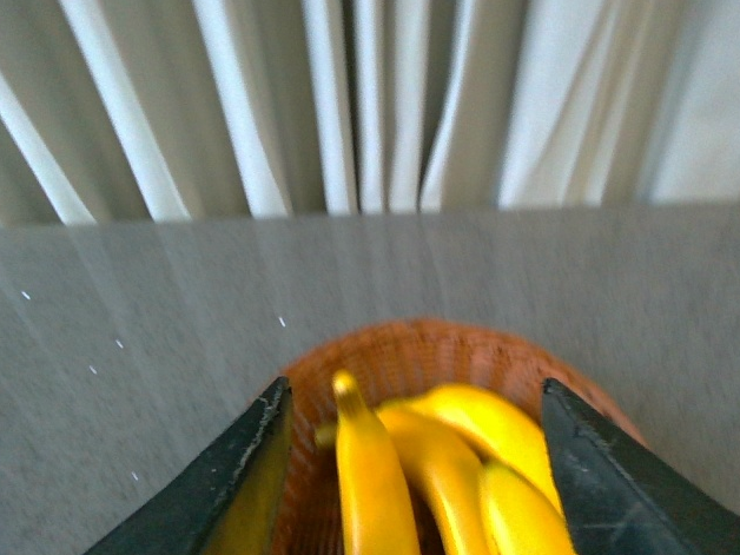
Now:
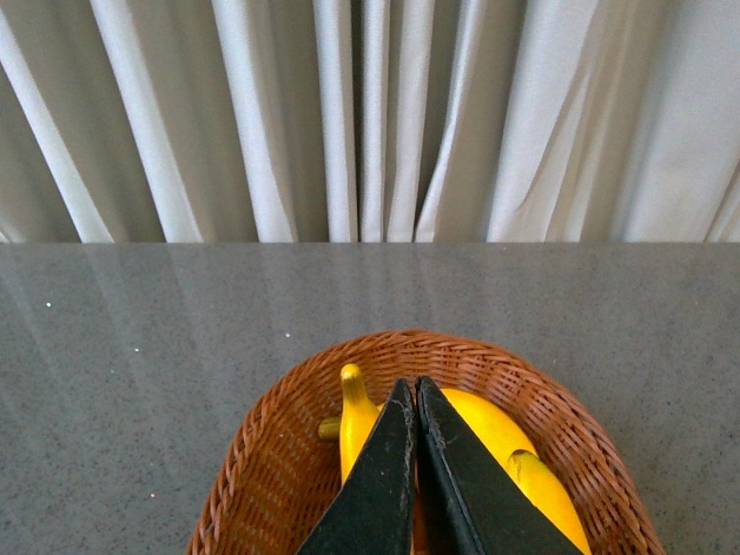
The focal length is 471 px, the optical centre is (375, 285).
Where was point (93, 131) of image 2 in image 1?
[61, 102]
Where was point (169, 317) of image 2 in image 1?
[154, 306]
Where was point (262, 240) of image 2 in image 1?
[253, 212]
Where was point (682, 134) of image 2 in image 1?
[723, 78]
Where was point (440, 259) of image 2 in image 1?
[447, 230]
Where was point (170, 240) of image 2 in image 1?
[155, 218]
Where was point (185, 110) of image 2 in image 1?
[159, 73]
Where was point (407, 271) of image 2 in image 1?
[411, 245]
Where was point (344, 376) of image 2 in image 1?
[338, 389]
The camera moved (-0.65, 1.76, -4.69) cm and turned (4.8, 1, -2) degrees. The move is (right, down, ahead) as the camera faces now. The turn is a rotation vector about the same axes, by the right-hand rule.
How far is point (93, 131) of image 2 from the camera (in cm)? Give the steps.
Match in image 1: (61, 102)
Lens distortion: small
Corrected for the turn = (61, 102) rotated by (-4.8, -1, 2) degrees = (64, 134)
Parallax in x = 64 - 93 = -29 px
Pixels from centre = 64 - 375 = -311 px
Depth = (focal length * move right - pixels from centre * move ahead) / parallax = (471 * (-0.65) - (-311) * (-4.69)) / (-29) = (-306.15 - 1458.59) / (-29) = -1764.74 / (-29) = 60.9 cm
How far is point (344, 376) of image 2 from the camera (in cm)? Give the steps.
Match in image 1: (338, 389)
Lens distortion: small
Corrected for the turn = (338, 389) rotated by (-4.8, -1, 2) degrees = (324, 430)
Parallax in y = 430 - 376 = 54 px
Pixels from centre = 430 - 285 = 145 px
Depth = (focal length * move down - pixels from centre * move ahead) / parallax = (471 * 1.76 - 145 * (-4.69)) / 54 = (828.96 - (-680.05)) / 54 = 1509.01 / 54 = 27.9 cm
